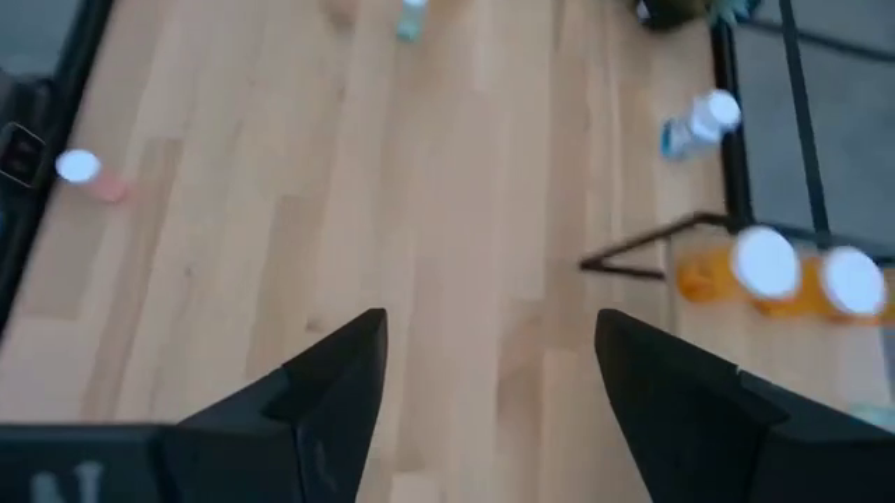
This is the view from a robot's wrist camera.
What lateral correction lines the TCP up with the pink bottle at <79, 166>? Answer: 303 millimetres left.
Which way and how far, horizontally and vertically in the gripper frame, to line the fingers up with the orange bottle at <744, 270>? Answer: 178 millimetres right / 58 millimetres down.
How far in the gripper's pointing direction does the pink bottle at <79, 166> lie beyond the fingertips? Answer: 255 millimetres.
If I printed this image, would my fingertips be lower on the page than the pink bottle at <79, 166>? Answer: Yes.
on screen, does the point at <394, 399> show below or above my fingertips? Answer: Below.
